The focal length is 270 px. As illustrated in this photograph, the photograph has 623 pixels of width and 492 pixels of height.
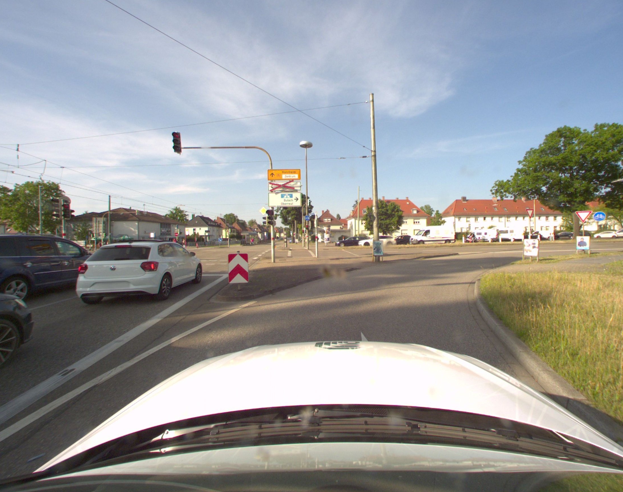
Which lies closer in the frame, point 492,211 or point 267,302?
point 267,302

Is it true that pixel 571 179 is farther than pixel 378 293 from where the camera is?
Yes

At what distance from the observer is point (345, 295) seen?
23.4ft

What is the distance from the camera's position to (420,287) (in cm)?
812

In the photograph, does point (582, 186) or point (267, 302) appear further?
point (582, 186)

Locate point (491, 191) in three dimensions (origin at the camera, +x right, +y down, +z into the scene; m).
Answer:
(25.72, -7.68, 36.76)

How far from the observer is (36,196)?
6290cm

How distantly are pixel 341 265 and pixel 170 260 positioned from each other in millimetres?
8773

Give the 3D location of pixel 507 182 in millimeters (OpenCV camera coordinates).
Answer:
(26840, -8522, 35004)

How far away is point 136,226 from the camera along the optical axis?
7066cm

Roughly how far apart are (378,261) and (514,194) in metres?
34.9

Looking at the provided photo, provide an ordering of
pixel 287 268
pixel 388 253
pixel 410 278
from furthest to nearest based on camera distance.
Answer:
pixel 388 253, pixel 287 268, pixel 410 278

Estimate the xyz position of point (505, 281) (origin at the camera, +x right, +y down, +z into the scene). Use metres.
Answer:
(5.31, 0.96, 7.09)

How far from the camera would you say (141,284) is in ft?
21.3

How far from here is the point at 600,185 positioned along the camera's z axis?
30.0 m

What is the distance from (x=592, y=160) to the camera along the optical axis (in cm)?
2562

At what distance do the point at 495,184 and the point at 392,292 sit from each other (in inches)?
1540

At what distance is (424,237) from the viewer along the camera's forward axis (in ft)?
112

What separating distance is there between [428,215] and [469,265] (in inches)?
2452

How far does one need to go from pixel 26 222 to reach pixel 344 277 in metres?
77.8

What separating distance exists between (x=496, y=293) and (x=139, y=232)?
265 ft

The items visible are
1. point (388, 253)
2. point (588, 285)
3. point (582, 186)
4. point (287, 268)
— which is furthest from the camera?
point (582, 186)

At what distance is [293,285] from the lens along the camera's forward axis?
858 centimetres
